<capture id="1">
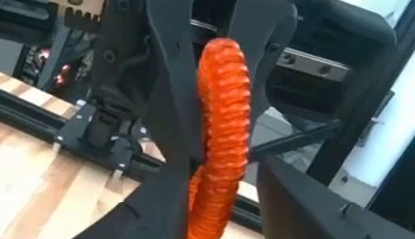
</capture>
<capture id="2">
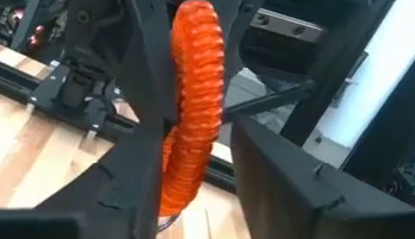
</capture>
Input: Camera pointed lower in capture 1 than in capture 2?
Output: no
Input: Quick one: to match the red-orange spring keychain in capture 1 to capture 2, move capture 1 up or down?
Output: up
